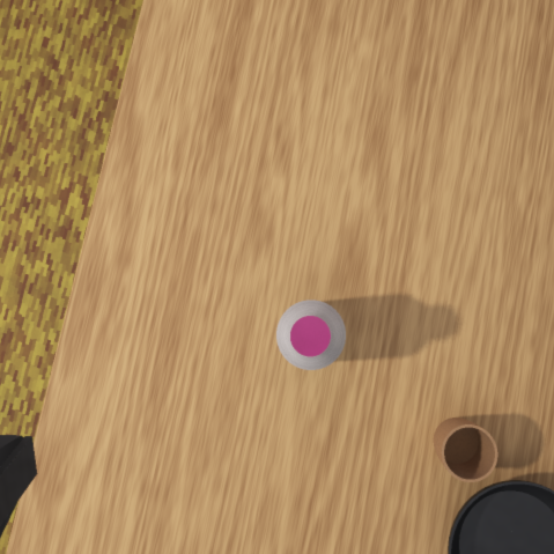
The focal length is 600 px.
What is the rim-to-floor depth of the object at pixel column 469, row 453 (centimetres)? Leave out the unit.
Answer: 5
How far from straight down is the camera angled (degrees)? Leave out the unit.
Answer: 6
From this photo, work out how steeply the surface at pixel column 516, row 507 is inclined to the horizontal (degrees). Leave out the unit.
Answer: 0
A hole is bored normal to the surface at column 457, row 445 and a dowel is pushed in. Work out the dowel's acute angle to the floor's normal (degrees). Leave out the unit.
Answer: 0
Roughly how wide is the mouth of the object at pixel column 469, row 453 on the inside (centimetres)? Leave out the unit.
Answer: 4
